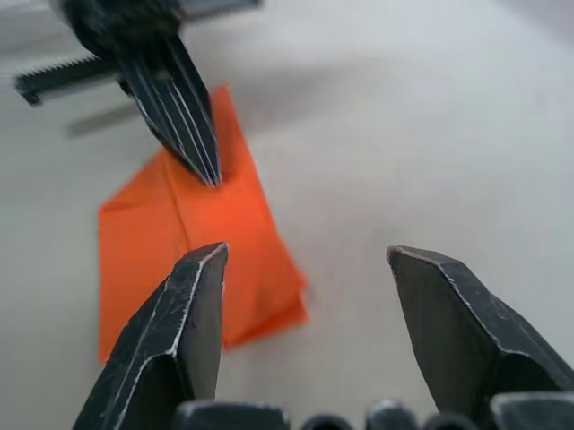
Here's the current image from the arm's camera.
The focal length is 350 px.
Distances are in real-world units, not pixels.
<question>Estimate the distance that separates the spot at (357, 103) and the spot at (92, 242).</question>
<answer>0.144 m.</answer>
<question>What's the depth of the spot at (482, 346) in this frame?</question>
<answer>0.062 m.</answer>
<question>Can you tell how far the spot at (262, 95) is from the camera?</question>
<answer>0.191 m.</answer>
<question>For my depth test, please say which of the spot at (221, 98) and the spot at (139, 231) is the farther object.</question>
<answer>The spot at (221, 98).</answer>
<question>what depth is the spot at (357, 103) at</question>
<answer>0.186 m.</answer>
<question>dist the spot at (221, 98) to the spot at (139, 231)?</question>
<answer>0.086 m.</answer>
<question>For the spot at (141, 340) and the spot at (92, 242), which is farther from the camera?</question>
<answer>The spot at (92, 242).</answer>
